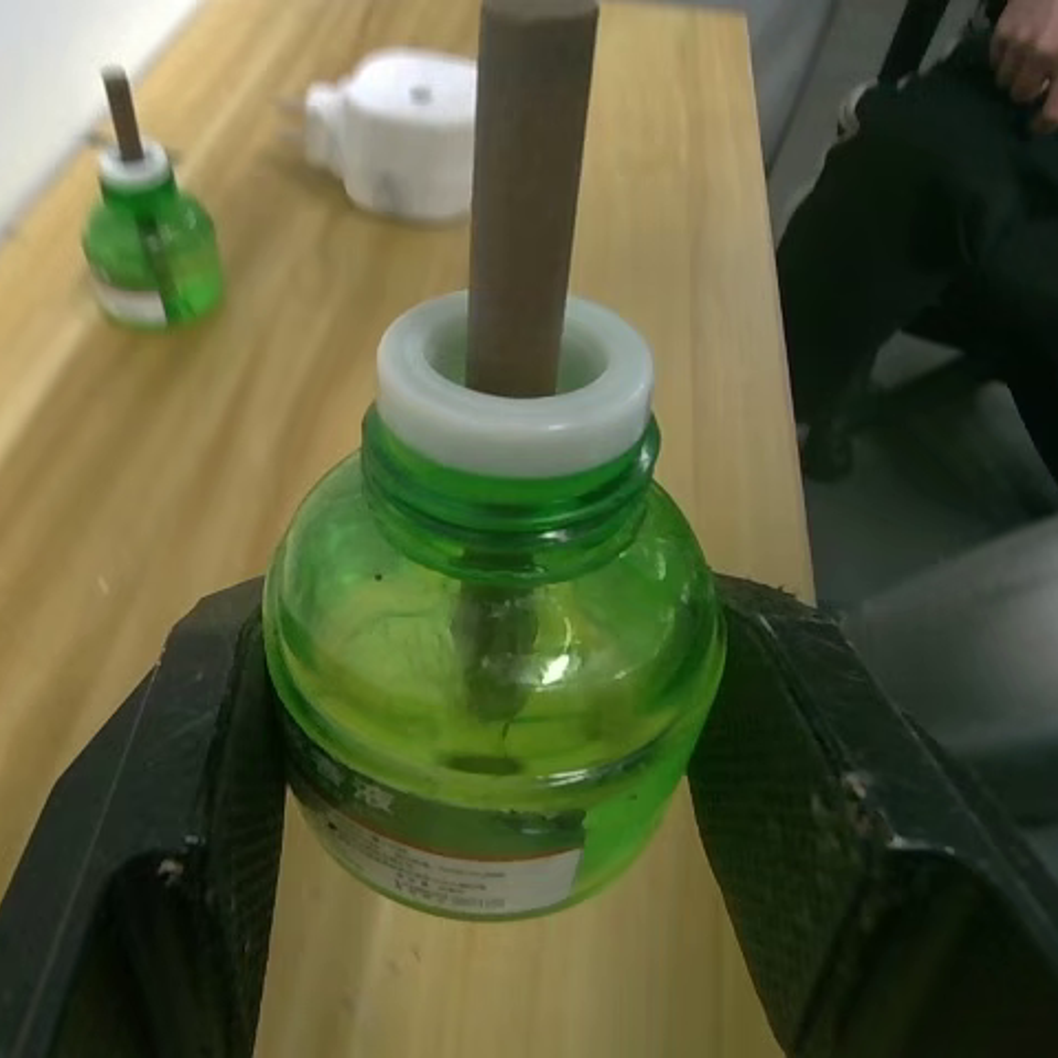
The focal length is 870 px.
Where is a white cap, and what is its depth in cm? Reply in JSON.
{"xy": [122, 175], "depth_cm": 26.9}
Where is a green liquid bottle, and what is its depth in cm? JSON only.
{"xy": [150, 236], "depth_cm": 27.9}
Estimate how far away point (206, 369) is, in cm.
28.2
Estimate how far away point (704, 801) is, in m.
0.084
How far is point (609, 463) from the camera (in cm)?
6.4
